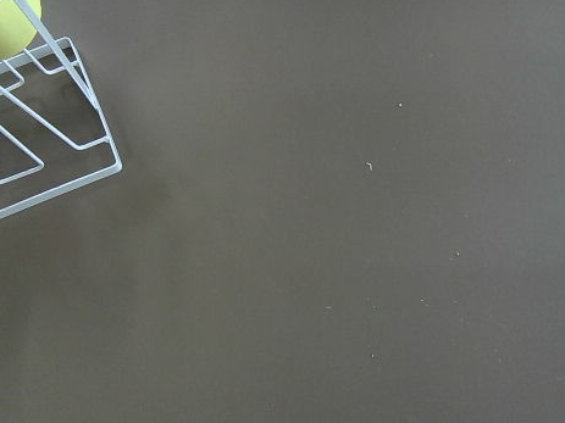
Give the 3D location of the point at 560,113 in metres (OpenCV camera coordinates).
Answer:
(0.244, -0.086, 0.498)

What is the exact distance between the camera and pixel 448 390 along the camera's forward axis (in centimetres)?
44.0

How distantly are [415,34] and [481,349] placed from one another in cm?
27.9

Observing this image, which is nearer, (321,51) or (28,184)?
(28,184)

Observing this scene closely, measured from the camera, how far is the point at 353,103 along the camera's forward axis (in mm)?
498

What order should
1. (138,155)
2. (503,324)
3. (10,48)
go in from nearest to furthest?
(10,48)
(503,324)
(138,155)

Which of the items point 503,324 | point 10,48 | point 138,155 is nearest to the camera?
point 10,48

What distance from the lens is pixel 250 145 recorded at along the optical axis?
48.6cm

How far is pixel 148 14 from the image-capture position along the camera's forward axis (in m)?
0.516

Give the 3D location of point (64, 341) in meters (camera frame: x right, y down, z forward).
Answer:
(-0.170, 0.102, 0.444)

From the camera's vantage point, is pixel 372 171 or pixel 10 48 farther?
pixel 372 171

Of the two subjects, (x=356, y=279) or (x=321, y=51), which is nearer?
(x=356, y=279)

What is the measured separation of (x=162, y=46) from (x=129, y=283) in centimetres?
21.4

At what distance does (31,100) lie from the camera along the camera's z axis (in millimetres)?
492

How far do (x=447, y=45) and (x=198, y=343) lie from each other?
33.9 centimetres

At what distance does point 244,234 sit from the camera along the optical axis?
0.467m

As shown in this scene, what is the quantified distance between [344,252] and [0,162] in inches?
11.80

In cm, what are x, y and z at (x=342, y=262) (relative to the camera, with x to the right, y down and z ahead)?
(4.8, 4.2, 46.3)

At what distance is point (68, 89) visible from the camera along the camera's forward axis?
49.4cm

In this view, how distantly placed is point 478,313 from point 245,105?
259 mm

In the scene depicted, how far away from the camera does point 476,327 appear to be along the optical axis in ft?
1.485

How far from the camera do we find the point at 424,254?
18.34 inches

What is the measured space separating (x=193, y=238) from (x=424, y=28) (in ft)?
0.926
